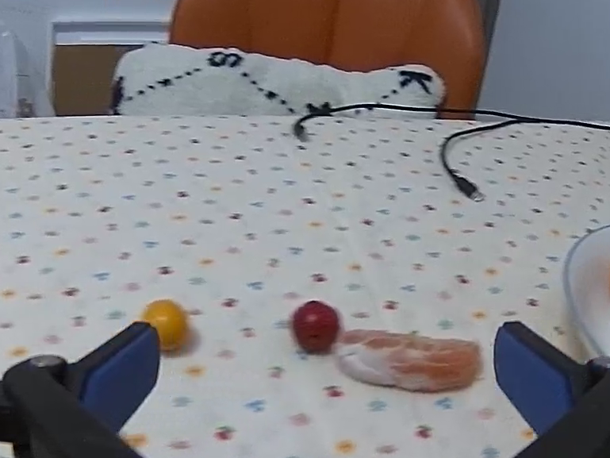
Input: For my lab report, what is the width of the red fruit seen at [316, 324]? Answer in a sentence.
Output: Side to side, the width of the red fruit seen at [316, 324] is about 2.4 cm.
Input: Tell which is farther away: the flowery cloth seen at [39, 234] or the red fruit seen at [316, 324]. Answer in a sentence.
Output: Comparing how far the flowery cloth seen at [39, 234] and the red fruit seen at [316, 324] are from the camera, the farther is the flowery cloth.
